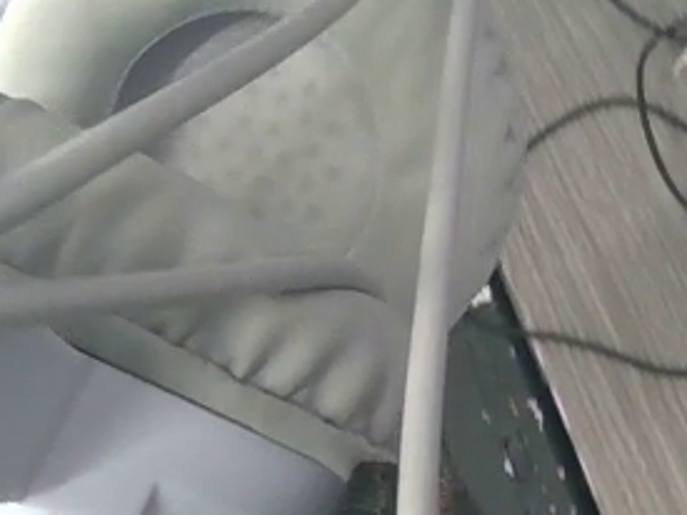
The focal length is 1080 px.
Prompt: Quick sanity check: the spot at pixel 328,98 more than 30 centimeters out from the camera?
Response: No

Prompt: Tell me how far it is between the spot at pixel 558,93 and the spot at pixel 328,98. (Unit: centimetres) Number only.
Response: 26.7

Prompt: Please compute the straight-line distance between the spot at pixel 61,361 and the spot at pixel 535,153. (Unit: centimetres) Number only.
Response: 33.5

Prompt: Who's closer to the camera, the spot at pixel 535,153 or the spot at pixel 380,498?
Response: spot at pixel 380,498

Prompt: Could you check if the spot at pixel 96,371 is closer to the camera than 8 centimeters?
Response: No

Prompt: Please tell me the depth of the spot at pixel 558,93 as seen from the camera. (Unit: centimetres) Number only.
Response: 43.3

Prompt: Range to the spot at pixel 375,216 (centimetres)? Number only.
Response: 18.1

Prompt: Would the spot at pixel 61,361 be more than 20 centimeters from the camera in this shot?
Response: No

